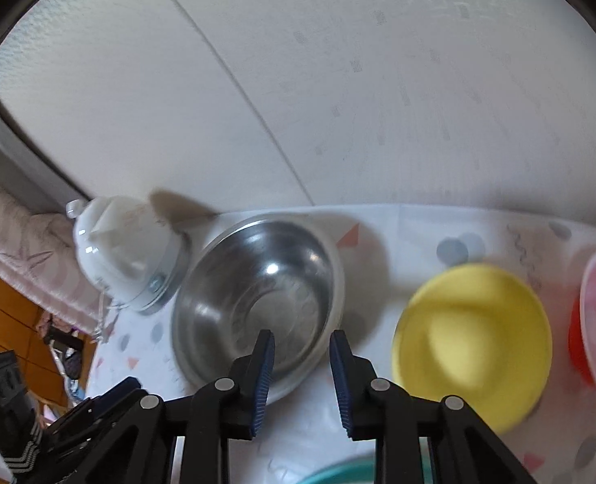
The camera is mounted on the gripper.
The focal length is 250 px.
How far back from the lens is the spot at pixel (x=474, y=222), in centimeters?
Maybe 20.5cm.

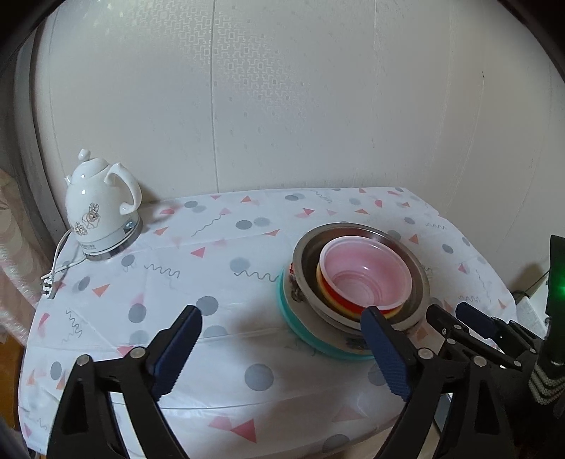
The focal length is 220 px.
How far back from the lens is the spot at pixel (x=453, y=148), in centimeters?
Maybe 64.1cm.

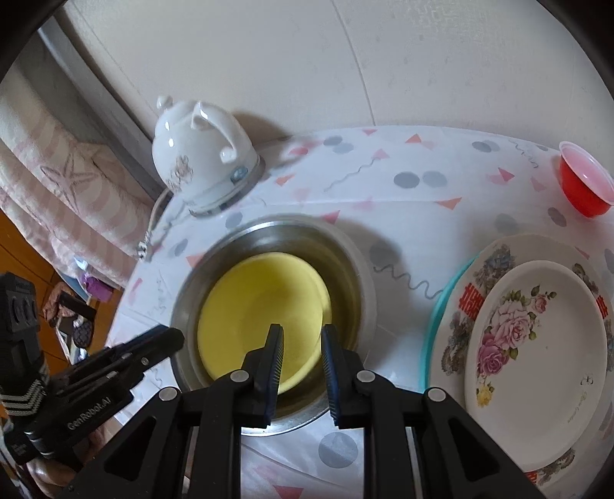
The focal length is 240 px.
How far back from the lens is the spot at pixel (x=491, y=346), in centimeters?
Maybe 11.9cm.

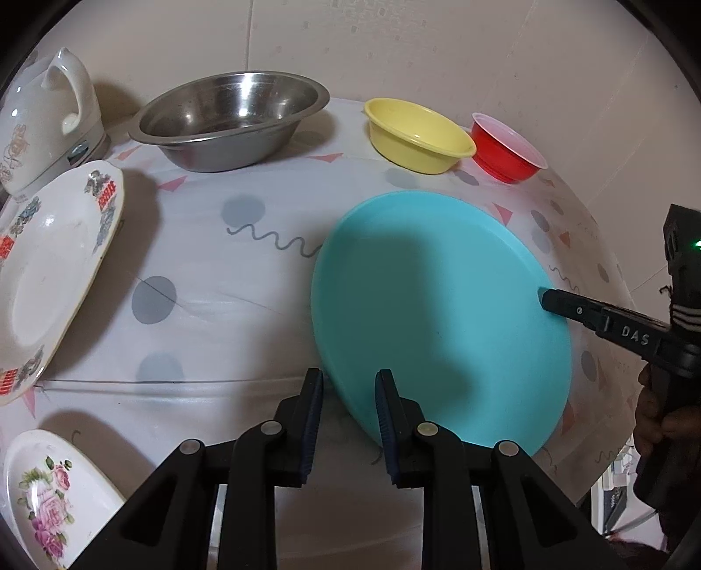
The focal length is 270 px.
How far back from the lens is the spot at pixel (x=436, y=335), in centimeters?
Maybe 14.5cm.

